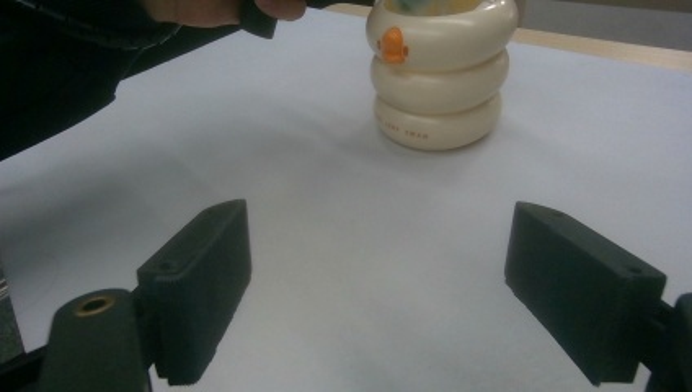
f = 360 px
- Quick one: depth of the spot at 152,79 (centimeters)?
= 45.8
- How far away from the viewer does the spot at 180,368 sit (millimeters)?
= 66
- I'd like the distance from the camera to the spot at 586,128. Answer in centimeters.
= 27.7
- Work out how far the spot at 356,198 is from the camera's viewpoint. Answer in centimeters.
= 25.3
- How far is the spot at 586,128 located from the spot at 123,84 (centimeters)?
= 52.3
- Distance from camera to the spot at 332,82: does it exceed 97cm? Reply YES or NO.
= NO
